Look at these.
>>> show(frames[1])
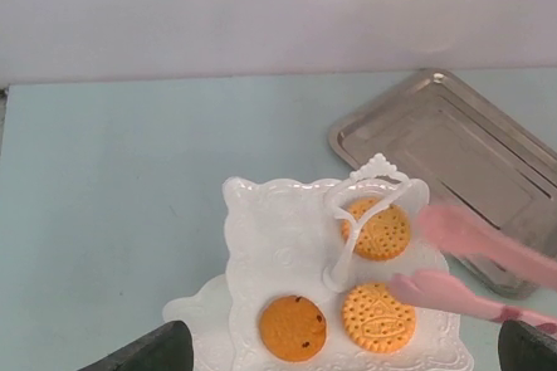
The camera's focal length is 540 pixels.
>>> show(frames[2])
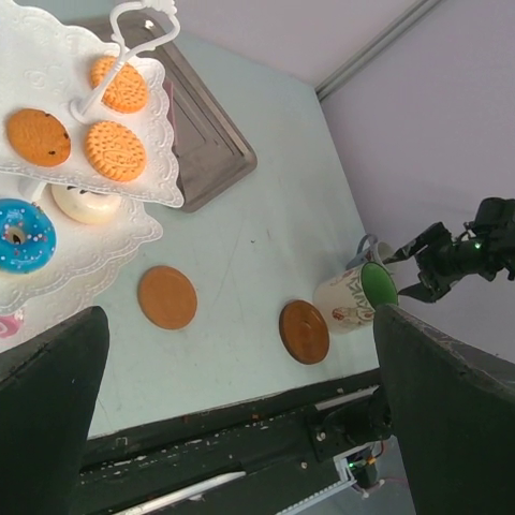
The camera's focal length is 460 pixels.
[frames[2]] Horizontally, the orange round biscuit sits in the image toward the left.
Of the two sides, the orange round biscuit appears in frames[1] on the right.
